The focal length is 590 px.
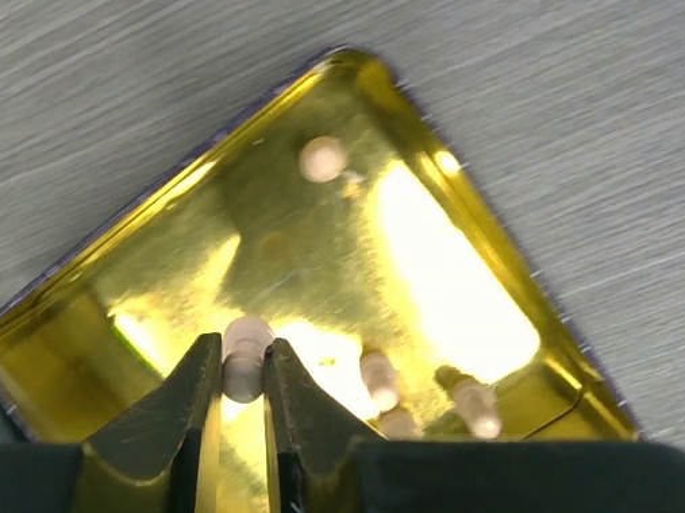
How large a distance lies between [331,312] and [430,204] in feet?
0.19

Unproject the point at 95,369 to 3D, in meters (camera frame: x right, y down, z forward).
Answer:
(-0.105, 0.048, 0.235)

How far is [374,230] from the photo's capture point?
0.758 ft

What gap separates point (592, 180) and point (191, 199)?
0.15 meters

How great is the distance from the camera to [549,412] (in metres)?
0.25

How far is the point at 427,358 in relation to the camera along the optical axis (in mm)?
244

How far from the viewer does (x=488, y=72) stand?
225 millimetres

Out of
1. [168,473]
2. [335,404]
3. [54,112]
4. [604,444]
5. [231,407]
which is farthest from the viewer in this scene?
[231,407]

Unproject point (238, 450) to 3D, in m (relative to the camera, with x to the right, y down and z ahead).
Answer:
(-0.045, 0.084, 0.245)

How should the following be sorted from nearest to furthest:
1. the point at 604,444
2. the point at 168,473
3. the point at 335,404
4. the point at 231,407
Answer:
the point at 604,444 < the point at 168,473 < the point at 335,404 < the point at 231,407

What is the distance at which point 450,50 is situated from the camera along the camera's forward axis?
0.729 ft

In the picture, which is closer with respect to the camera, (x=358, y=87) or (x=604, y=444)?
(x=604, y=444)

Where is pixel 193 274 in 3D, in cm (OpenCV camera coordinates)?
(-6.0, 0.7, 23.0)

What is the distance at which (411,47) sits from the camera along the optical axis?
221mm

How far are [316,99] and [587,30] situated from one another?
0.10 meters

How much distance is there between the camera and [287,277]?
233mm

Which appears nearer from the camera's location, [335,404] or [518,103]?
[335,404]

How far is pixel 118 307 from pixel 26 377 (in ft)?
0.15

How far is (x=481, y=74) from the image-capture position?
22.5 cm

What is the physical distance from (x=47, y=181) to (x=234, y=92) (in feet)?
0.28

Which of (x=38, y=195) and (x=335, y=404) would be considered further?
(x=38, y=195)

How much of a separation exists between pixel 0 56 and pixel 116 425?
19.3cm

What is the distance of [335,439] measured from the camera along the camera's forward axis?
0.08 metres
